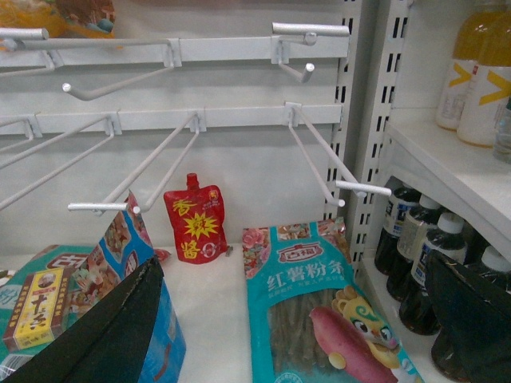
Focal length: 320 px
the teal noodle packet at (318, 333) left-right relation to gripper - Right
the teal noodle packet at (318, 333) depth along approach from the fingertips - 19.0 centimetres
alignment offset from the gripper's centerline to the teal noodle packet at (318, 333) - Right 6.4 centimetres, down 28.6 centimetres
